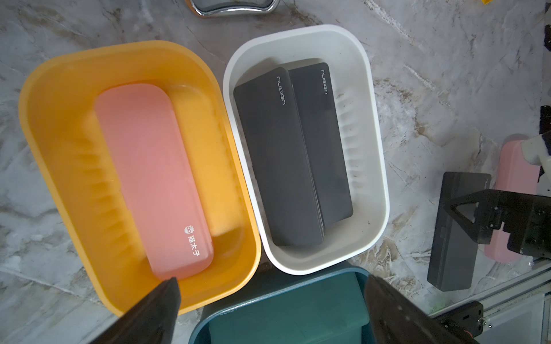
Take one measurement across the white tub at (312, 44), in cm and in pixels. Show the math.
Physical span ≈ 24.6 cm
Edge pixels: (283, 31), (343, 260)
Span in the image = √((343 - 283)² + (260 - 31)²) = 237 px
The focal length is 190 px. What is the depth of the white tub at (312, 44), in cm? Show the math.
Depth = focal length × physical span / span in the image = 190 × 24.6 / 237 = 19.7 cm
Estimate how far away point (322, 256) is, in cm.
24.4
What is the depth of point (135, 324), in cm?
6.6
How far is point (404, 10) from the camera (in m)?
0.281
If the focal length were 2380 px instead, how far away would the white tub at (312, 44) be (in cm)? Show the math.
Depth = focal length × physical span / span in the image = 2380 × 24.6 / 237 = 247.0 cm
